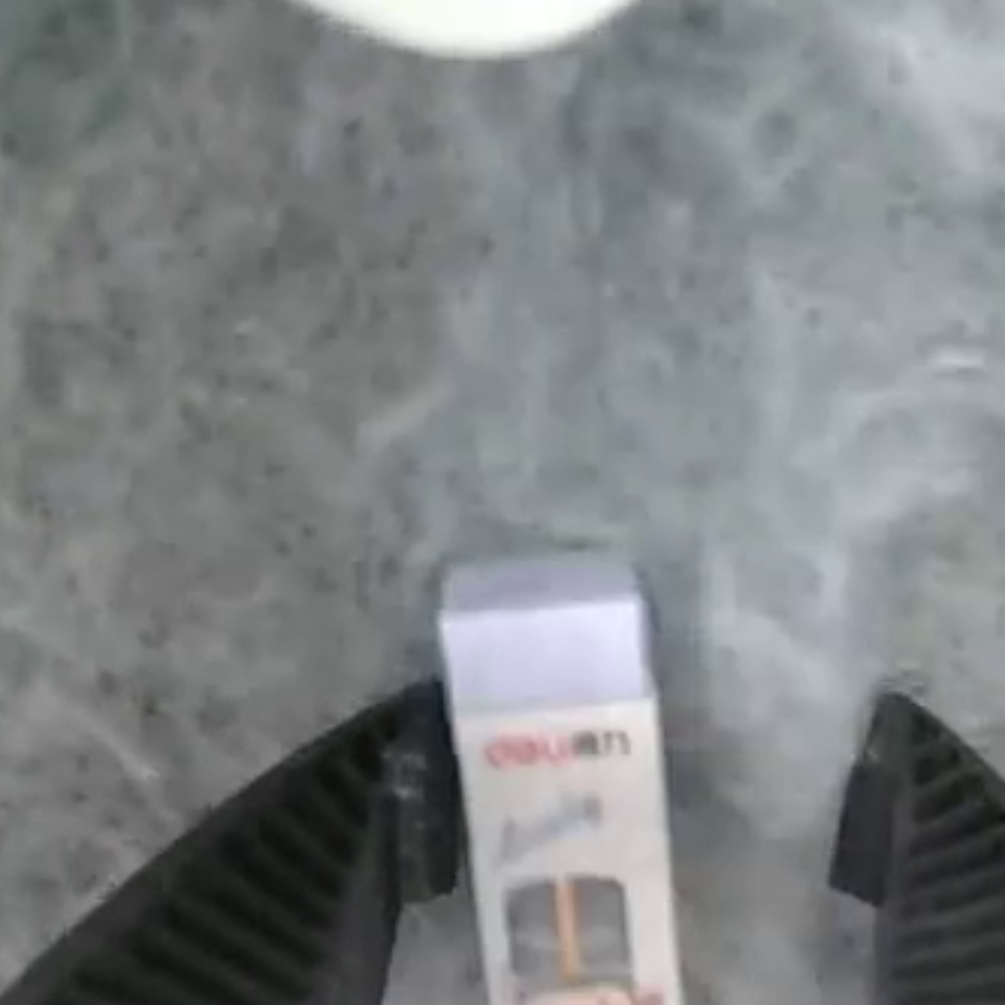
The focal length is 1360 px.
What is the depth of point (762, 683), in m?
0.124
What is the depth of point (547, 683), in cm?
10.7
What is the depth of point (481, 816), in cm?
11.0
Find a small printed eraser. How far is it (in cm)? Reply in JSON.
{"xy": [550, 816], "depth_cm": 11.0}
